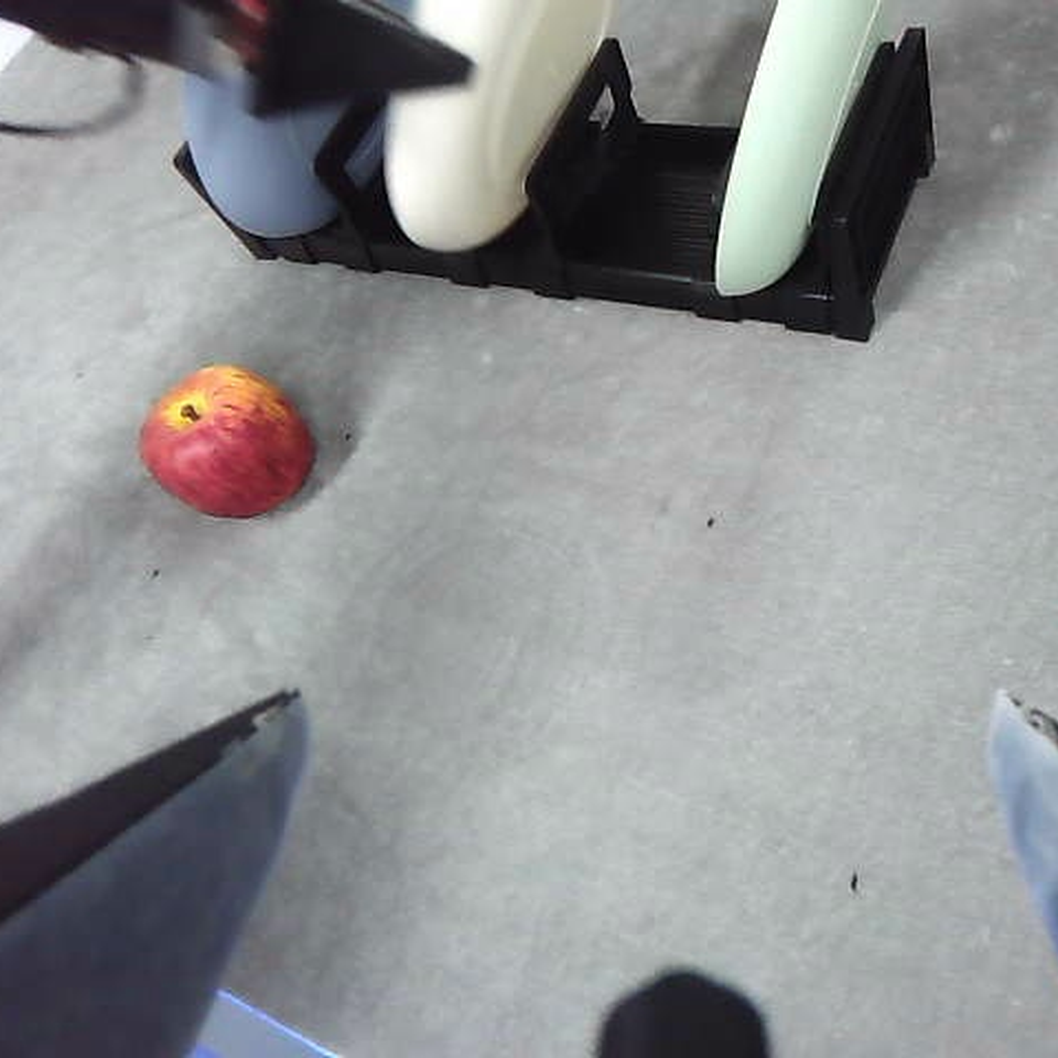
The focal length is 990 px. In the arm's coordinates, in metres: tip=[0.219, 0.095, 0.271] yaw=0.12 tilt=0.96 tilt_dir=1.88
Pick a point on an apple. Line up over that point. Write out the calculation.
Apple: at (228, 441)
Going straight down, the gripper lands at: (854, 991)
Offset right in the picture ≈ -0.268 m
Offset up in the picture ≈ 0.236 m
Picture right, in the arm's axes = (cos(yaw), sin(yaw)) = (cos(0.12), sin(0.12)) = (0.993, 0.120)
Picture up, in the arm's axes = (-sin(yaw), cos(yaw)) = (-0.120, 0.993)
Move = offset right × picture right + offset up × picture up = -0.268 × (0.993, 0.120) + 0.236 × (-0.120, 0.993) = (-0.294, 0.202) m
Goal = tip + move = (0.219, 0.095) + (-0.294, 0.202) = (-0.075, 0.297) m
Length of the move = √((-0.294)² + 0.202²) = 0.357 m
Already lined up (within 0.02 m)? 0.357 ≥ 0.02, so no
